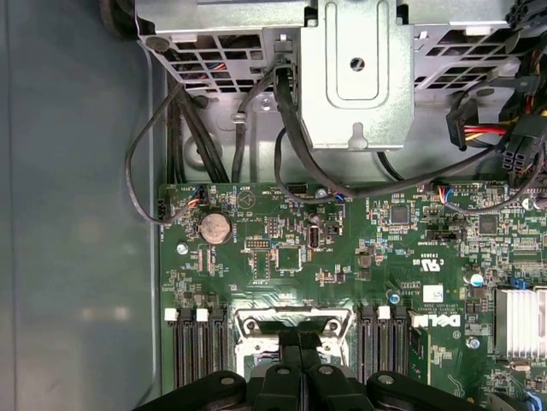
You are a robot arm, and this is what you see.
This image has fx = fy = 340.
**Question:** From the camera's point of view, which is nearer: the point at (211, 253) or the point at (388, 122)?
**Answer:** point at (388, 122)

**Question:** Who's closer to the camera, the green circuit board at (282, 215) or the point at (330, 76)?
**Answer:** point at (330, 76)

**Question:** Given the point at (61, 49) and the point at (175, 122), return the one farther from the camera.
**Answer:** point at (175, 122)

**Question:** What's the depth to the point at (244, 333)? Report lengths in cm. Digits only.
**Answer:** 22.9

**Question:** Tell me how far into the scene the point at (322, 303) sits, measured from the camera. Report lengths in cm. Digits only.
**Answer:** 22.8

